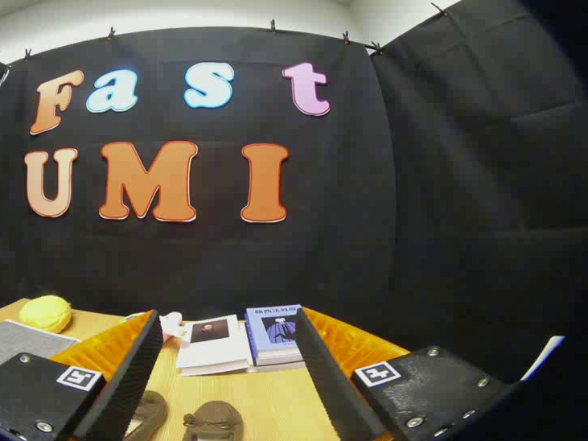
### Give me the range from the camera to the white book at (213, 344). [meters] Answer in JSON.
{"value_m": 0.544}

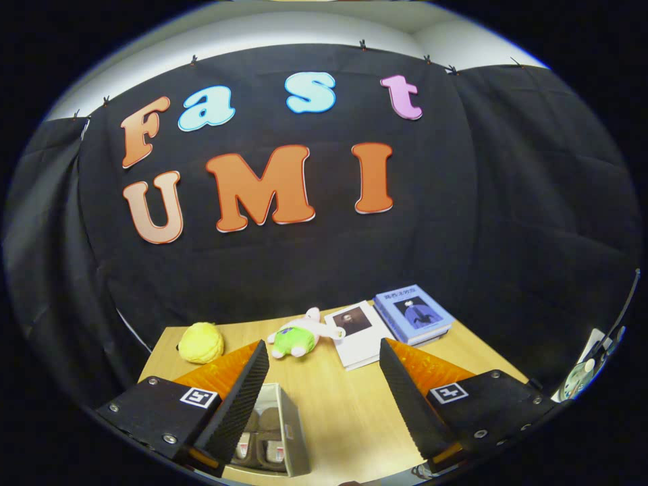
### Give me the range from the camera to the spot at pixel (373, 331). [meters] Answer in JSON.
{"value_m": 0.577}

